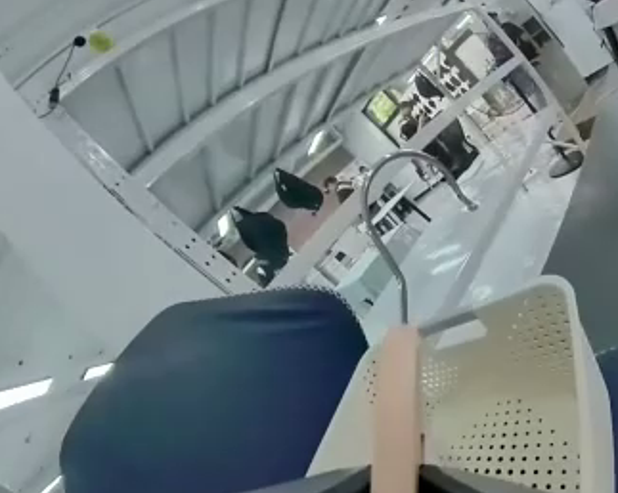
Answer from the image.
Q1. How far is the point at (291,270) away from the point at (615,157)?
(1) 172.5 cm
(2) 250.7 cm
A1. (1) 172.5 cm

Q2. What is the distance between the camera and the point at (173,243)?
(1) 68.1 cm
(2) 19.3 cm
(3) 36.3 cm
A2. (1) 68.1 cm

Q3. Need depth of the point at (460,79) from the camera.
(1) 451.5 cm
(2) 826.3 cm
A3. (1) 451.5 cm

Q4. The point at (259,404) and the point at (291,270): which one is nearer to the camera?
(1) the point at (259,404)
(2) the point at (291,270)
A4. (1) the point at (259,404)

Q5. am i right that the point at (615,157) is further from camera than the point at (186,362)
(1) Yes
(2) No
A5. (1) Yes

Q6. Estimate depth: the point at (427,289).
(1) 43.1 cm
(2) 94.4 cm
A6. (2) 94.4 cm

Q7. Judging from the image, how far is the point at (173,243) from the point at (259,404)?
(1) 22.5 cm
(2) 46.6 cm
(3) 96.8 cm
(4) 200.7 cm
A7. (2) 46.6 cm

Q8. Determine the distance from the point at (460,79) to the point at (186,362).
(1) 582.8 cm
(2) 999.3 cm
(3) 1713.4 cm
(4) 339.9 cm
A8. (1) 582.8 cm

